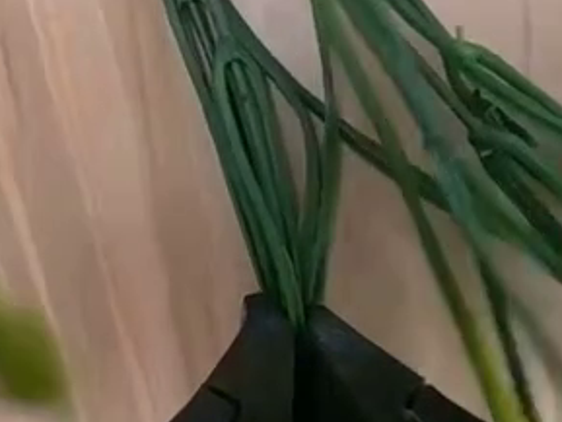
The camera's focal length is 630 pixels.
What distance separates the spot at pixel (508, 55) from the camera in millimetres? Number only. 91
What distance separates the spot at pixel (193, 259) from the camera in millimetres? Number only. 99
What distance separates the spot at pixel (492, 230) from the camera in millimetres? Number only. 101
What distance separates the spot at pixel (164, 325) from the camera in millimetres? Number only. 101
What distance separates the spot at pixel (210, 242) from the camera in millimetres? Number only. 99
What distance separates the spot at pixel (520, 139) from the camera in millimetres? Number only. 96
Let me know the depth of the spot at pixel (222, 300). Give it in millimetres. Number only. 100
